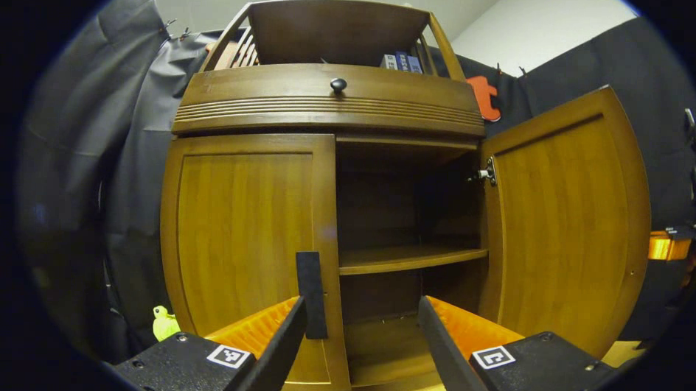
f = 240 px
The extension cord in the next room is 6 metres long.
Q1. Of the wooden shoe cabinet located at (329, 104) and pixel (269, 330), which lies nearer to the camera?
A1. Pixel (269, 330).

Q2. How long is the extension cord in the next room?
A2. 6 metres

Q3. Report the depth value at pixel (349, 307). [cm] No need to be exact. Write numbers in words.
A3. Sixty-seven centimetres.

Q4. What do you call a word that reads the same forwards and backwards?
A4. A palindrome

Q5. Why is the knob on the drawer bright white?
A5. The drawer's knob is actually dark, not white.

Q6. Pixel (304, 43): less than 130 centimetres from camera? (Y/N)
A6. Y.

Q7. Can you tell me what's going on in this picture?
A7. A two-jawed gripper faces a brown wooden cabinet with its right door open, showing empty shelves, with dark sheeting hung on either side.

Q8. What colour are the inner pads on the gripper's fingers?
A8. The pads are orange.

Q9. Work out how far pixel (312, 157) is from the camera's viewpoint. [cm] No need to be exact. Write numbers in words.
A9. Thirty-three centimetres.

